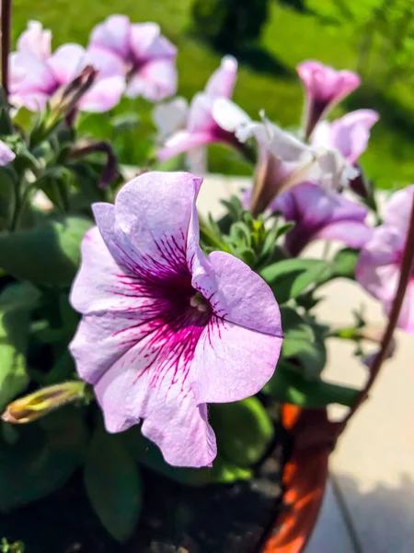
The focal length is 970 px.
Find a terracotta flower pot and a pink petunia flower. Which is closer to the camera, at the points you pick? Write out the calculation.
Terracotta flower pot: pixel (303, 478), depth ≈ 36.7 cm
Pink petunia flower: pixel (169, 319), depth ≈ 30.0 cm
Compare the depths: 30.0 < 36.7
Closer: pink petunia flower
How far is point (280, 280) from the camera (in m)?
0.331
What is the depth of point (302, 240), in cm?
36.2
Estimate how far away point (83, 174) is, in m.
0.373
